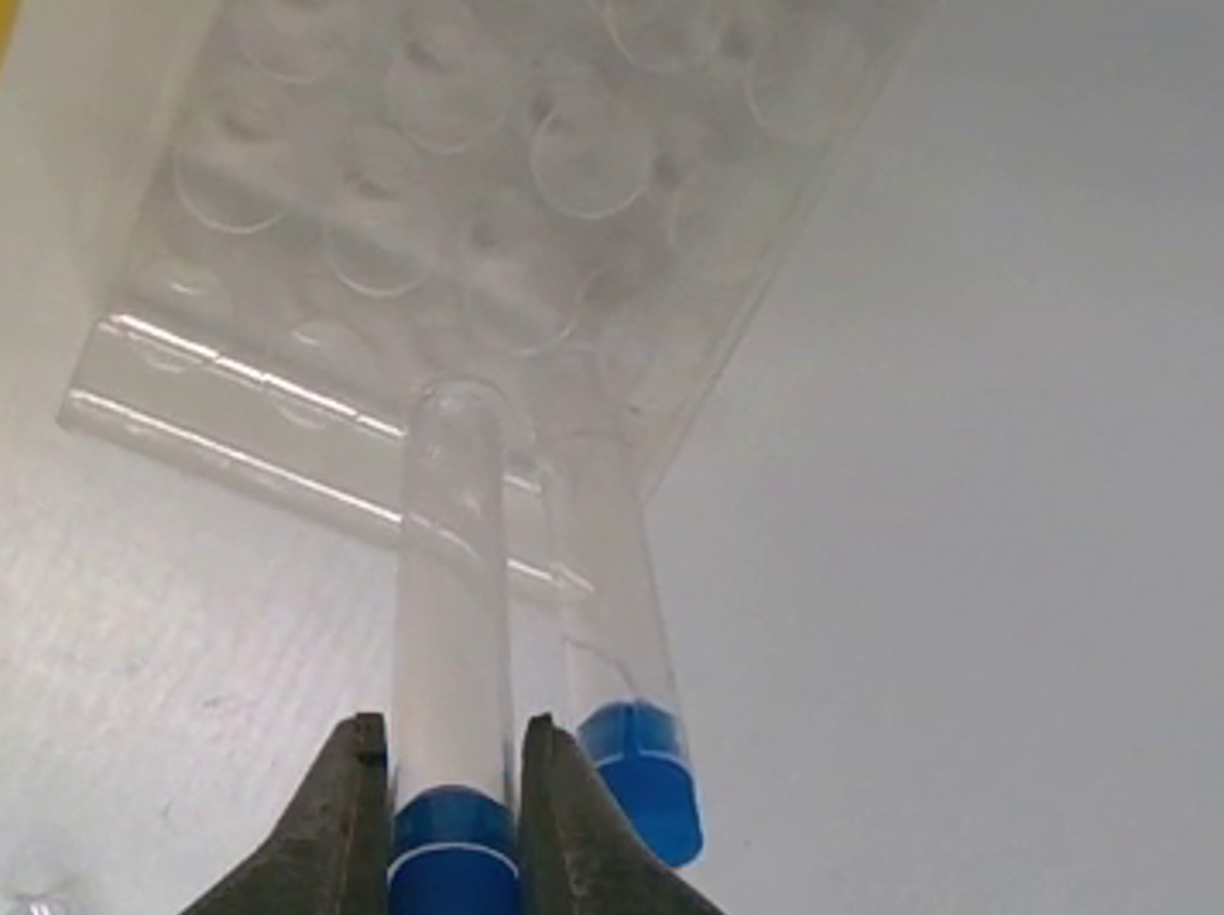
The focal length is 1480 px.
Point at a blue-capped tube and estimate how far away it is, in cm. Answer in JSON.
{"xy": [457, 889], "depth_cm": 12.2}
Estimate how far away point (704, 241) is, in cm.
21.4
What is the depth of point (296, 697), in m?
0.245
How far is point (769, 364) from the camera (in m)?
0.225
